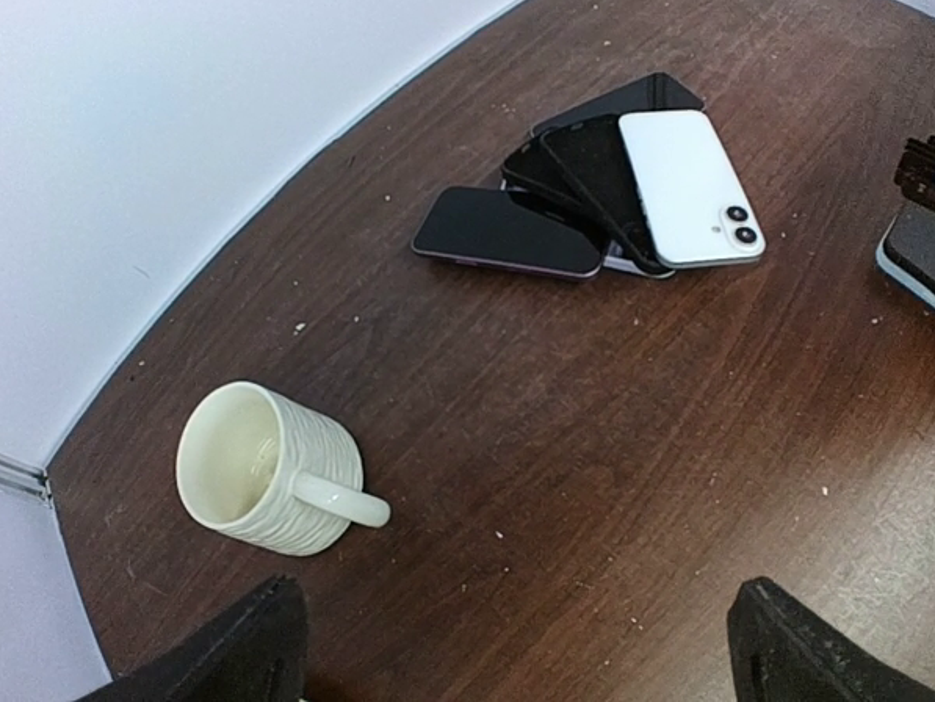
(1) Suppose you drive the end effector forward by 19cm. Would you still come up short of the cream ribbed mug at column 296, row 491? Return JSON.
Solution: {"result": false}
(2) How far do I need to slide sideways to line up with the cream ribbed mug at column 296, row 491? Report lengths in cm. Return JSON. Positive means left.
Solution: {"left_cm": 12.1}
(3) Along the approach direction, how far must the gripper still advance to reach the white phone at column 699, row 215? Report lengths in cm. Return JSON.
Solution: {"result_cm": 25.4}
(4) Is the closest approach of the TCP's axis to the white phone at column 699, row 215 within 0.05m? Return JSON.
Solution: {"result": false}
